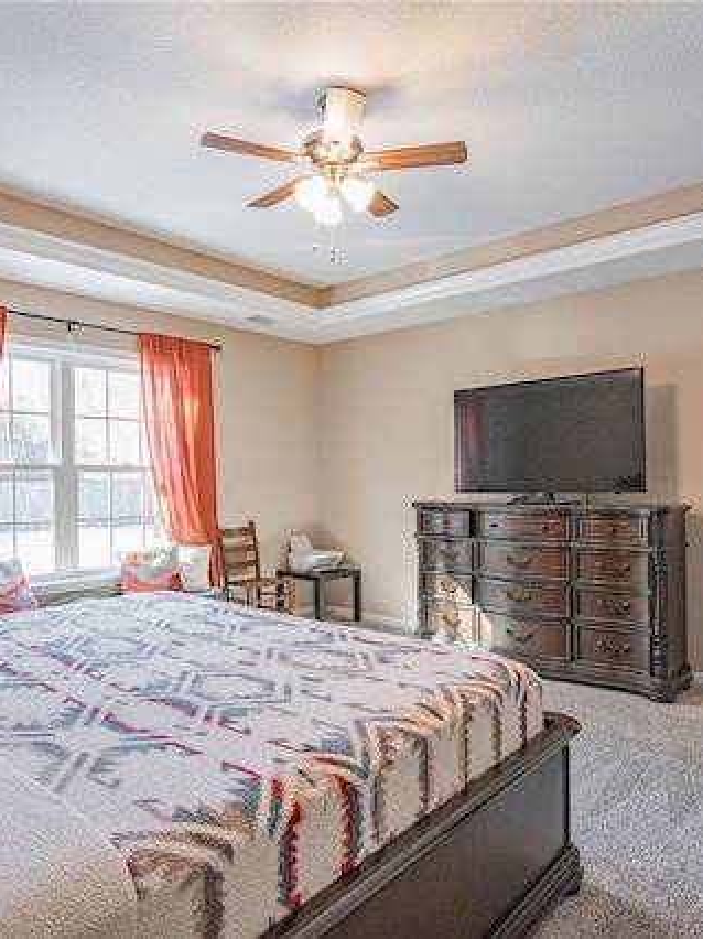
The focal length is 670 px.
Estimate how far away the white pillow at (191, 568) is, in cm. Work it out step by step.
Edges: (193, 544), (193, 591)
Actual size: about 33.8 cm
Size in the image = 591 - 544 = 47 px
Depth = focal length * actual size / size in the image = 670 * 33.8 / 47 = 481.8 cm
